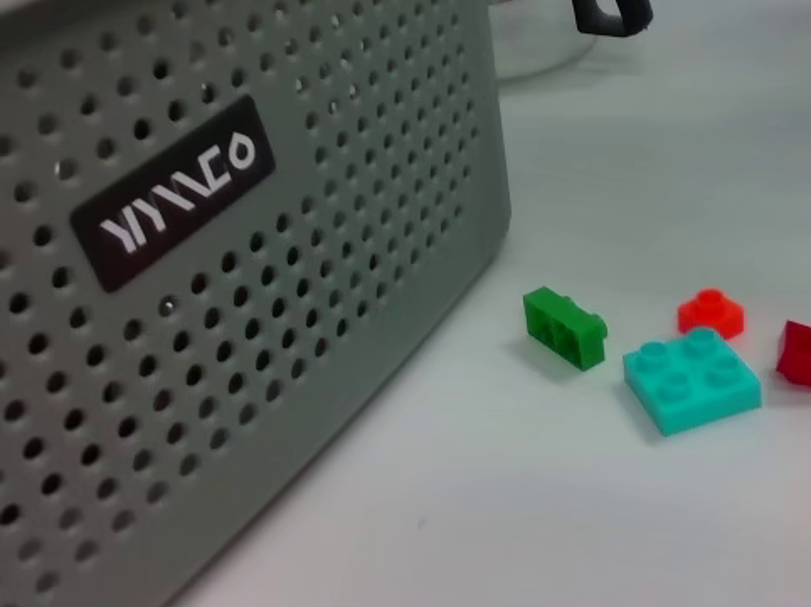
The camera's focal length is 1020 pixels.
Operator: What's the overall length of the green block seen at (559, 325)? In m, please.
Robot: 0.033 m
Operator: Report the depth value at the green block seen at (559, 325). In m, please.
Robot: 0.334 m
